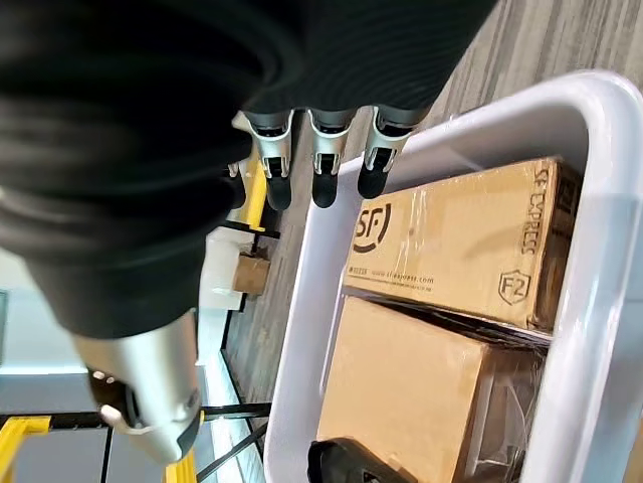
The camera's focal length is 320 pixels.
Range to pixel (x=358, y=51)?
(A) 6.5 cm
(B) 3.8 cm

A

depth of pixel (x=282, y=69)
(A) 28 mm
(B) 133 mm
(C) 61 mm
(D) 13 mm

C

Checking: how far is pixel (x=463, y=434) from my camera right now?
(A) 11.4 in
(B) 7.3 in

A

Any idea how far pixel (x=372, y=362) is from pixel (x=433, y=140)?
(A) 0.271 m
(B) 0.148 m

A

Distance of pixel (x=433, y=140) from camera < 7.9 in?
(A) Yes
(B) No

B

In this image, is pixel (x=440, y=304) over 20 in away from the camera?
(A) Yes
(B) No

B

